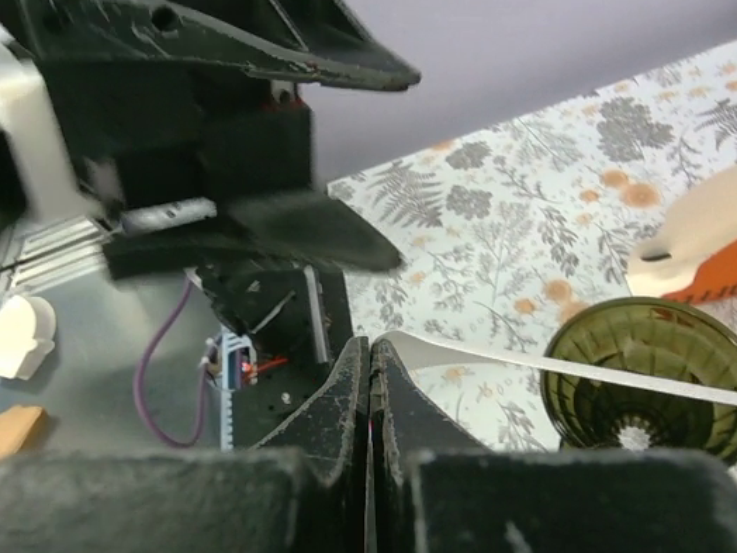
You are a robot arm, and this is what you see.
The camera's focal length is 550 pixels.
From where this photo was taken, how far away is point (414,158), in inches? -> 31.2
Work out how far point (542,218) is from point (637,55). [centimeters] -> 36.3
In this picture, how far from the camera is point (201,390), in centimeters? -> 63.5
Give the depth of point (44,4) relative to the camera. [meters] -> 0.167
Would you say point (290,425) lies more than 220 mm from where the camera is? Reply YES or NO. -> NO
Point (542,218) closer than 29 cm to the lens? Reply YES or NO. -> NO
